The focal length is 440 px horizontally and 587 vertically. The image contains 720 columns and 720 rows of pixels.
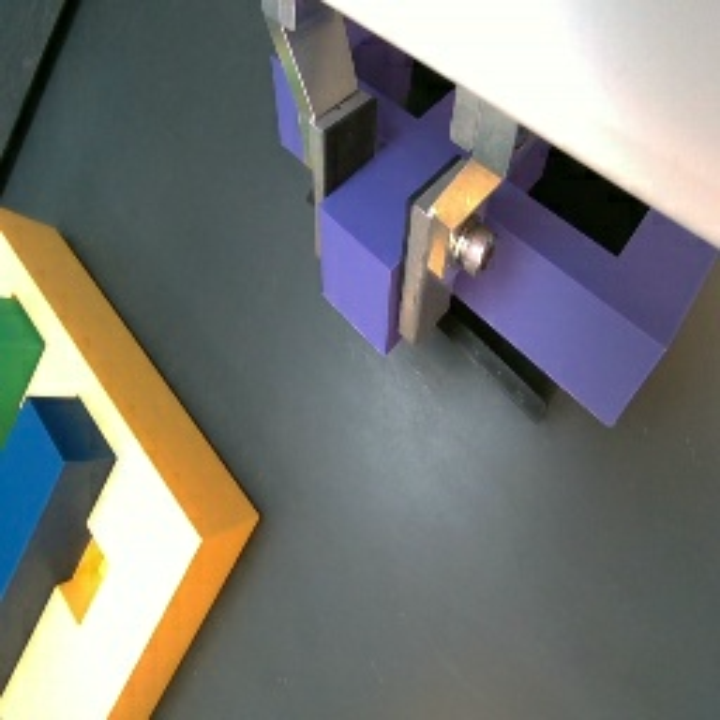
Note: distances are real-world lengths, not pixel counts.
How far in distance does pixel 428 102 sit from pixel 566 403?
0.416 feet

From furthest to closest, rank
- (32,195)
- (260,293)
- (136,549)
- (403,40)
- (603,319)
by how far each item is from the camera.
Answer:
(32,195), (260,293), (136,549), (603,319), (403,40)

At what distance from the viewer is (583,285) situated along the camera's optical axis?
0.431ft

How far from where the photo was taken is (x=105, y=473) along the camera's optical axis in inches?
8.73

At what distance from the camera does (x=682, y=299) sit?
0.130 meters

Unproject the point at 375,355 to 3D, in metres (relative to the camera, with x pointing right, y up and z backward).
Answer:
(0.013, 0.003, -0.234)

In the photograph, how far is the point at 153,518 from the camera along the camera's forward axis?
21.2 centimetres

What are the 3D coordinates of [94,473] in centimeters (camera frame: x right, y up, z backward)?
(-12.7, -4.1, -21.6)

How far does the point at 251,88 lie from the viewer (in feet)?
0.893

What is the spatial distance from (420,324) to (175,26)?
26.6 centimetres

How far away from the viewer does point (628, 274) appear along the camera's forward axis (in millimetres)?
134

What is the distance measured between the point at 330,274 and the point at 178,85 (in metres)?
0.209

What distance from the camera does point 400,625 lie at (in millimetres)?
221

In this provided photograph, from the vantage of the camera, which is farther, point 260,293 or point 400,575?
point 260,293

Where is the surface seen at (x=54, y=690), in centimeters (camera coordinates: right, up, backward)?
(-15.6, -12.9, -23.0)

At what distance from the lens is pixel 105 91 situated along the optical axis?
31.8cm

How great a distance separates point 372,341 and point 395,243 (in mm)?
30

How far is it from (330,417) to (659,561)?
0.158m

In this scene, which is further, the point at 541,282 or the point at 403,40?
the point at 541,282

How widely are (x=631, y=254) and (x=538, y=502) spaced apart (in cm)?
9.8

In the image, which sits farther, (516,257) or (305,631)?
(305,631)

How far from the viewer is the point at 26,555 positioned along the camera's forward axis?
0.207 m

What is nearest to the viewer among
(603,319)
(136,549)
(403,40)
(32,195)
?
(403,40)
